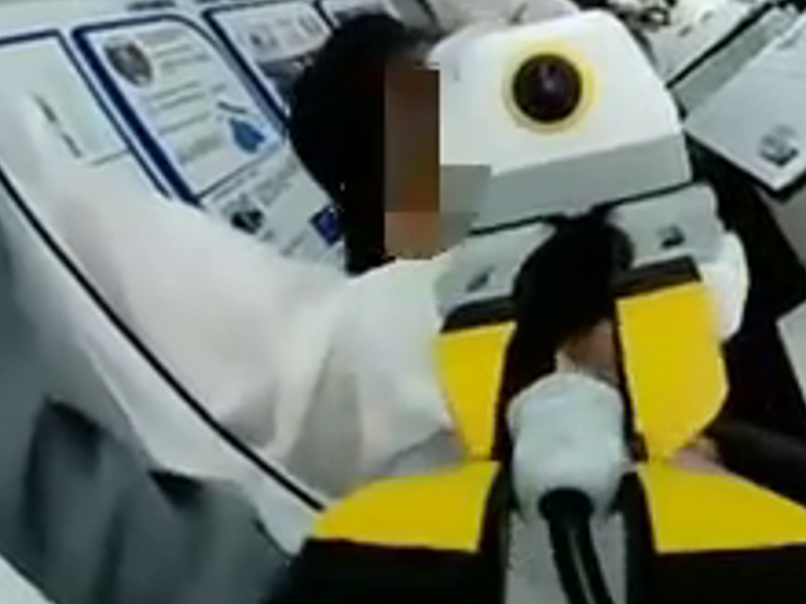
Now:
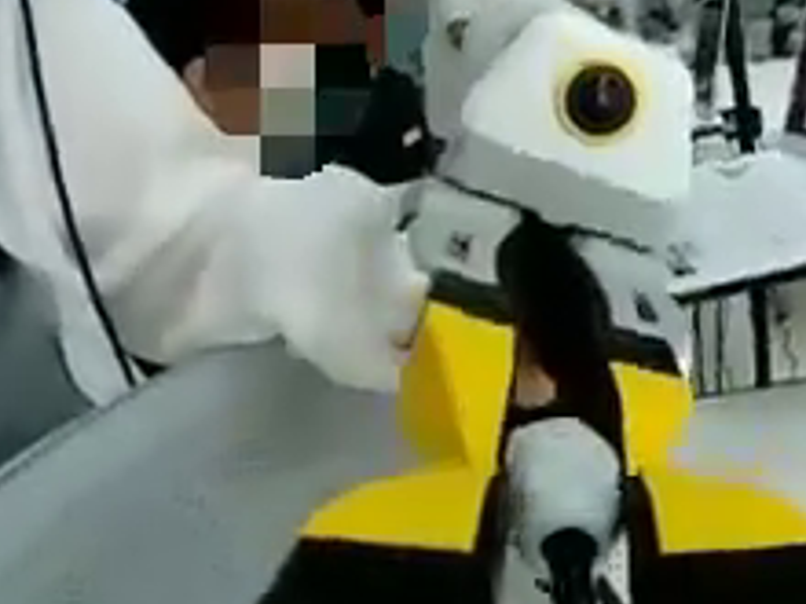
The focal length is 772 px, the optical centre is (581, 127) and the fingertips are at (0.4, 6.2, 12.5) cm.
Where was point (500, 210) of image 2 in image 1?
[526, 230]
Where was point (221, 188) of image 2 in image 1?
[339, 315]
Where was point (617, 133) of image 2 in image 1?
[578, 107]
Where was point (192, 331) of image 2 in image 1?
[372, 453]
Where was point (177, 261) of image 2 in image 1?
[334, 397]
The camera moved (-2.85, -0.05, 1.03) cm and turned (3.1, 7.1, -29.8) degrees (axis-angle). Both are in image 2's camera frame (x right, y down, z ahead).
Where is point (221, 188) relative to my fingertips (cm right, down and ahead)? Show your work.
Match in image 1: (339, 315)
Lens distortion: too large to triangulate
Depth ≈ 32.1 cm
Right of the camera ≈ -16.2 cm
Down from the camera ≈ 2.8 cm
From the fingertips = (right, down, depth) − fingertips = (-16.2, 2.8, 32.1) − (0.4, 6.2, 12.5) = (-16.6, -3.4, 19.6) cm
Is that point where the fingertips would close? no
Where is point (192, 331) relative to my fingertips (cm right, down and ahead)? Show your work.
Match in image 1: (372, 453)
Lens distortion: too large to triangulate
Depth ≈ 29.0 cm
Right of the camera ≈ -16.5 cm
Down from the camera ≈ 8.7 cm
From the fingertips = (right, down, depth) − fingertips = (-16.5, 8.7, 29.0) − (0.4, 6.2, 12.5) = (-16.9, 2.5, 16.5) cm
Is that point where the fingertips would close? no
